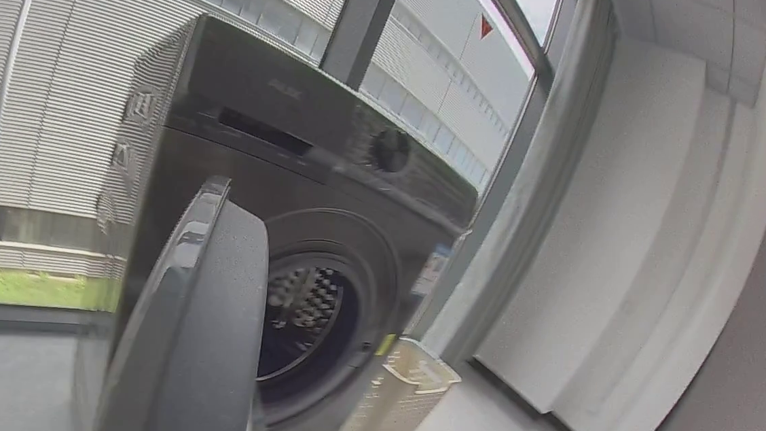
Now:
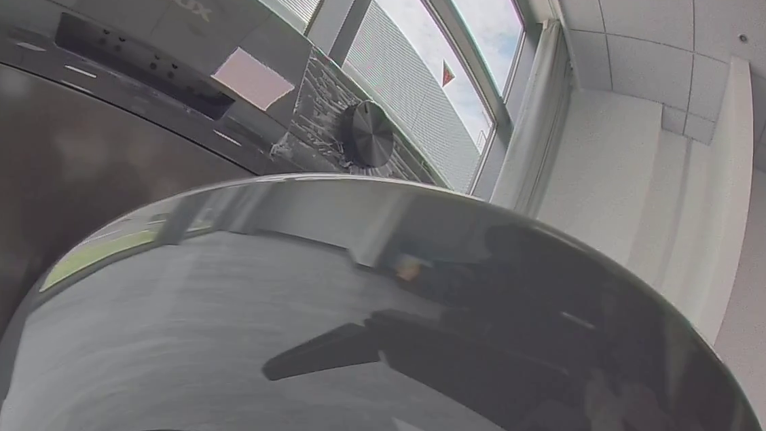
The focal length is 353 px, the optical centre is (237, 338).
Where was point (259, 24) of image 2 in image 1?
[327, 95]
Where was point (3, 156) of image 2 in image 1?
[191, 185]
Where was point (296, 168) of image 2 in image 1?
[347, 178]
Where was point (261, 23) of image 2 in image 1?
[329, 94]
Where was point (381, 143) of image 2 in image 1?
[401, 157]
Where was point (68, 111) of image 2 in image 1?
[225, 159]
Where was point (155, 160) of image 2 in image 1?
[269, 182]
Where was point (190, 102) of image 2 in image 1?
[288, 149]
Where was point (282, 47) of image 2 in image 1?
[339, 105]
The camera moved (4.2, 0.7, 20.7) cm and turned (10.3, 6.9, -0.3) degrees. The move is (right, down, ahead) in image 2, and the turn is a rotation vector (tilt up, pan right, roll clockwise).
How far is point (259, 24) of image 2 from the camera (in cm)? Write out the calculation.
Same point in image 1: (327, 95)
Lens distortion: too large to triangulate
Estimated depth: about 19.5 cm
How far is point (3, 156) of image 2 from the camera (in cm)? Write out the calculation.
Same point in image 1: (191, 185)
Lens distortion: too large to triangulate
Estimated depth: about 16.7 cm
